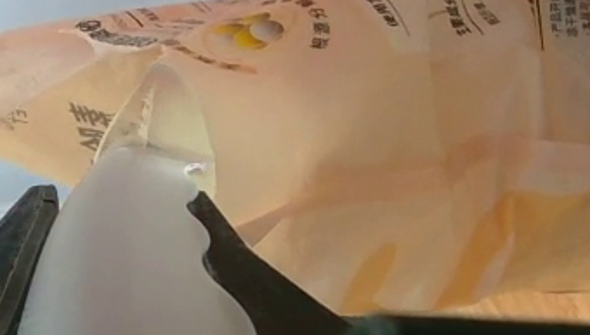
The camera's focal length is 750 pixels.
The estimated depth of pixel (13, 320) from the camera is 0.083 meters.
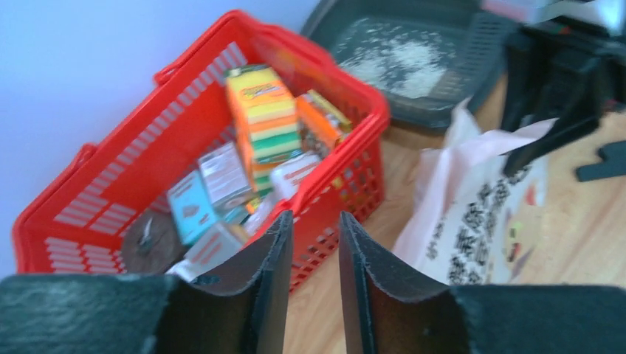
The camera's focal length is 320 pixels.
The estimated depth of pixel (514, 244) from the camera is 0.331 meters.
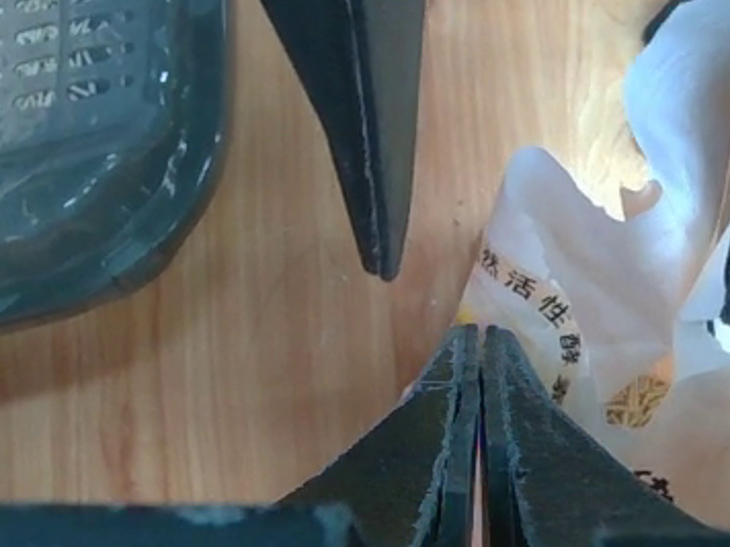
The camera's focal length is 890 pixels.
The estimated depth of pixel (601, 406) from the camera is 0.132 meters.
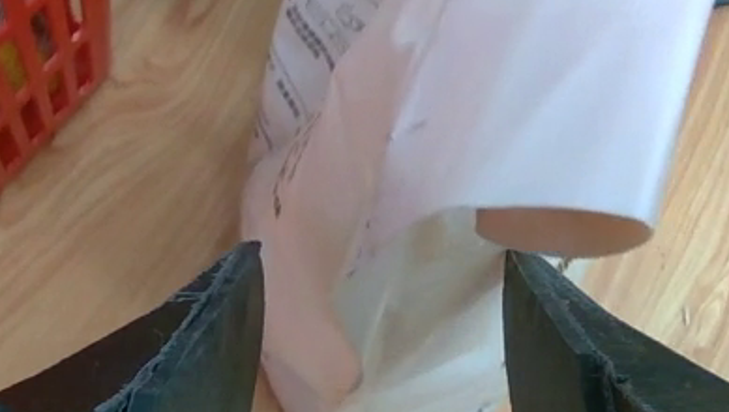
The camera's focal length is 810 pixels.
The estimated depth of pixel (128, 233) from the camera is 0.353 meters.
